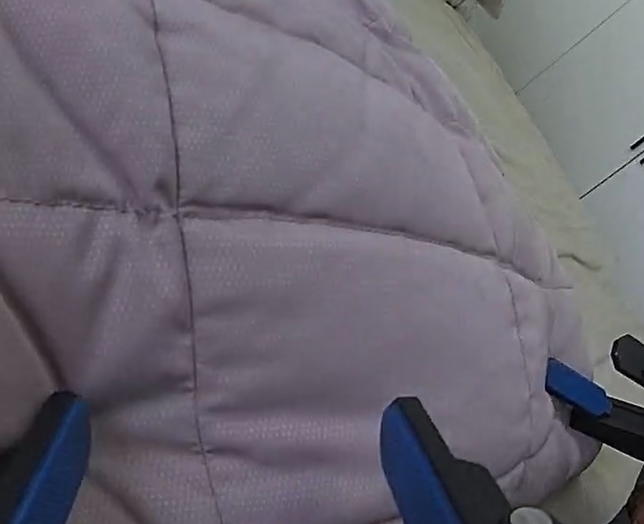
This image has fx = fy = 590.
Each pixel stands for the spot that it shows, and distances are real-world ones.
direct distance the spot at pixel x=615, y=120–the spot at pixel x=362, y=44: 78.8 inches
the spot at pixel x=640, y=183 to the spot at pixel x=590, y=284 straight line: 51.7 inches
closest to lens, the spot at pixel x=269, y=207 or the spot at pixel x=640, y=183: The spot at pixel x=269, y=207
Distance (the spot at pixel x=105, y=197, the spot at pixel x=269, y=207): 1.7 inches
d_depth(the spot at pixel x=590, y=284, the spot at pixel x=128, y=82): 25.9 inches
